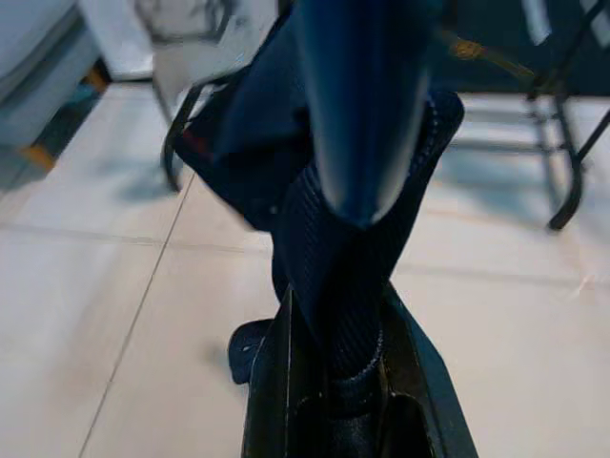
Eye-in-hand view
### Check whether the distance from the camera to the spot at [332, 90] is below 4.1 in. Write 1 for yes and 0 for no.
1

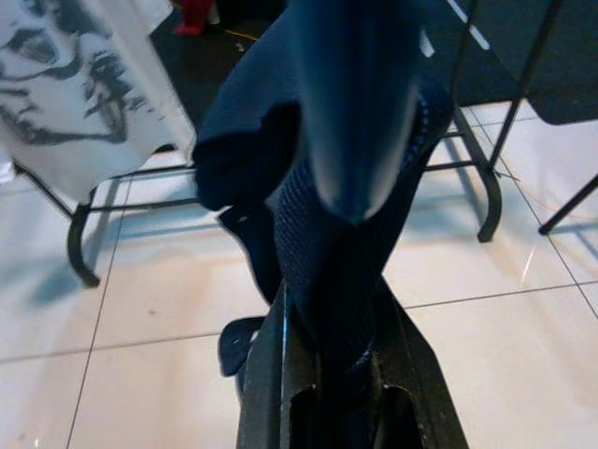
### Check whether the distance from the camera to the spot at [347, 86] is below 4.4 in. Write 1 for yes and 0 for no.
1

